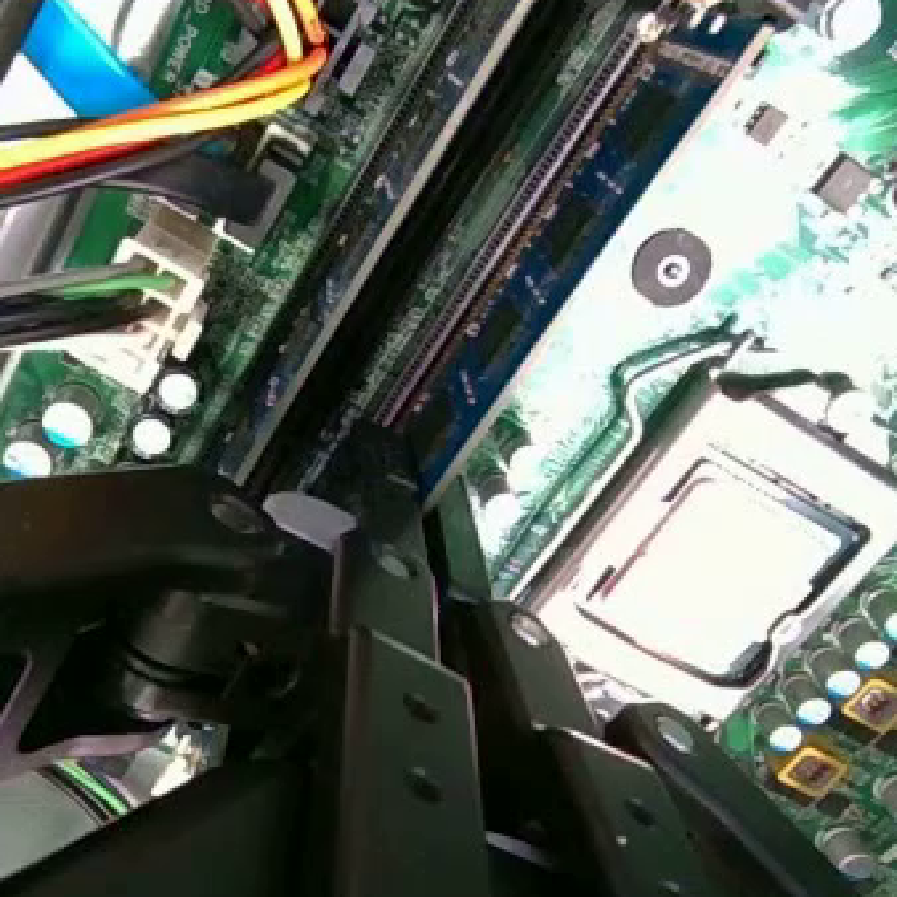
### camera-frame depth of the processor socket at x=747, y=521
Approx. 17.4cm.

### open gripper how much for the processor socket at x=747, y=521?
Approx. 5.5cm.

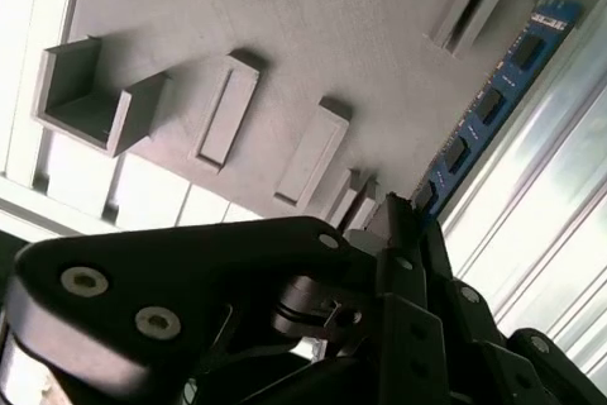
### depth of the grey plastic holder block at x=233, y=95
Approx. 23.9cm.

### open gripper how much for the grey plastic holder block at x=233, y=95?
Approx. 1.7cm.

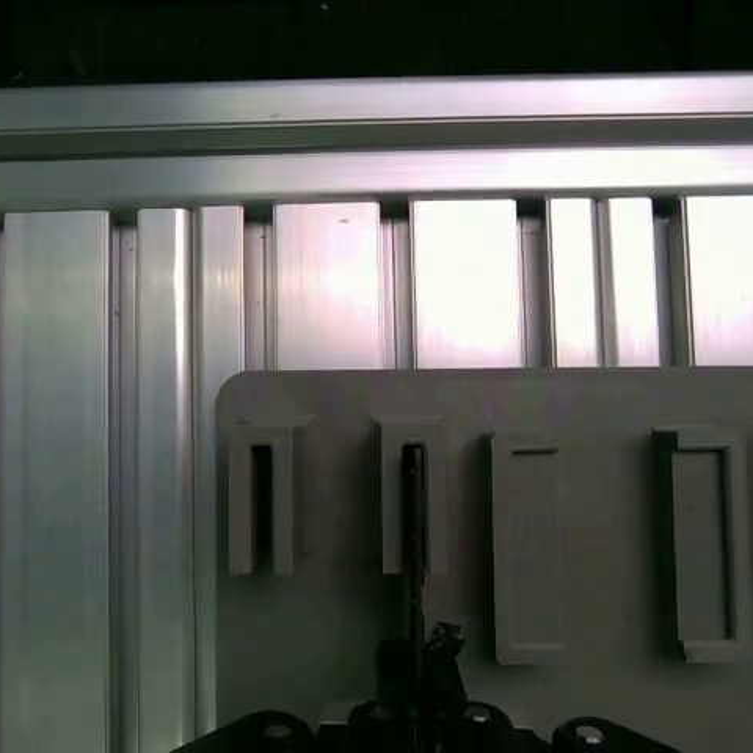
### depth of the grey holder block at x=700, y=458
Approx. 16.1cm.

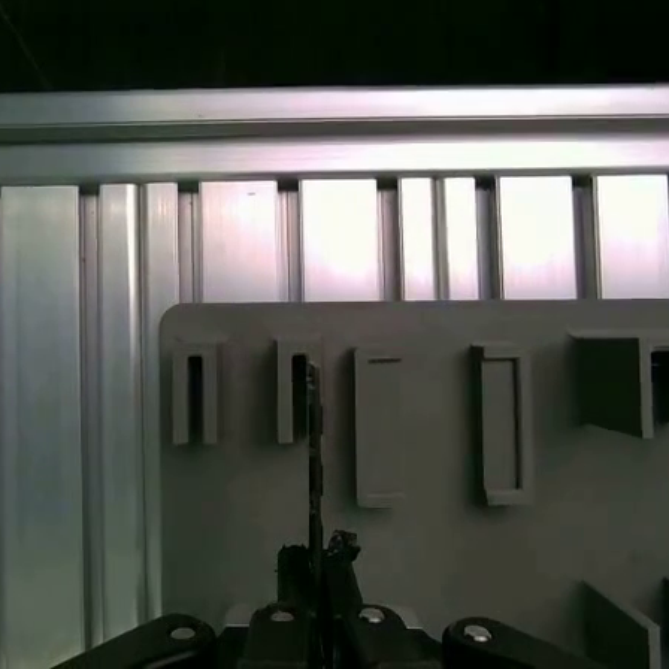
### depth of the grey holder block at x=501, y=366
Approx. 22.0cm.

